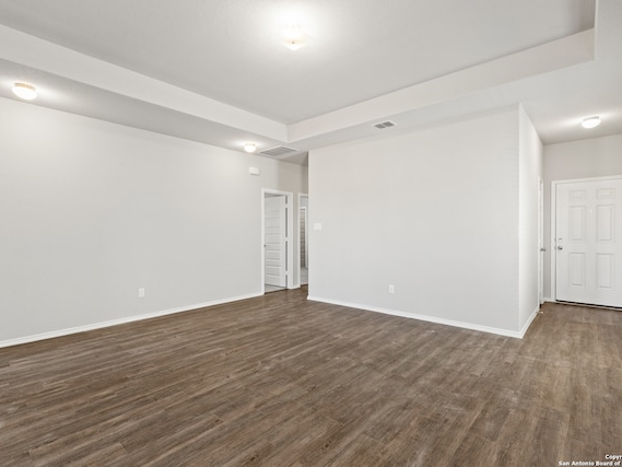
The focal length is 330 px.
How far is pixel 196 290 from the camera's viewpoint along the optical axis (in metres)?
5.35

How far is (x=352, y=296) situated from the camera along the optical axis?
5480 millimetres

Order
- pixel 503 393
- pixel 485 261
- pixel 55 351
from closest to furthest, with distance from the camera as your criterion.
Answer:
pixel 503 393 < pixel 55 351 < pixel 485 261

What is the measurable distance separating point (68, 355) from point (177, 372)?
1.33m

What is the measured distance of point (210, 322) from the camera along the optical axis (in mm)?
4537

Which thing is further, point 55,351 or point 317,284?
point 317,284

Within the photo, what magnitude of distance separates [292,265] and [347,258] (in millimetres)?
1920

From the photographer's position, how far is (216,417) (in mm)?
2221

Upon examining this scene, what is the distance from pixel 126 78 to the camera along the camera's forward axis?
346 cm

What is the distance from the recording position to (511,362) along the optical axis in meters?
3.19

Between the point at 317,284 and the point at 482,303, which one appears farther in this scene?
the point at 317,284

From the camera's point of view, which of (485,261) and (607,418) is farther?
(485,261)

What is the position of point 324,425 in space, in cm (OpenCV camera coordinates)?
(8, 127, 214)

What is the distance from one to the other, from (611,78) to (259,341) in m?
4.50

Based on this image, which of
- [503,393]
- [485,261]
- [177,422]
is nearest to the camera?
[177,422]

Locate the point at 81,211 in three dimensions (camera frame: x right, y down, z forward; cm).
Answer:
(-295, -28, 408)

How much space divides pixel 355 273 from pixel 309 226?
1.31 meters

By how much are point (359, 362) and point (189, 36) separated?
3.41 metres

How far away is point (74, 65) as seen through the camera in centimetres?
310

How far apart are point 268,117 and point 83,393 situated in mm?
4121

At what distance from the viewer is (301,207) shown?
8059mm

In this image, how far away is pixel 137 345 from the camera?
360 cm

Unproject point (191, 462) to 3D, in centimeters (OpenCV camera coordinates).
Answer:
(-66, 127, 178)
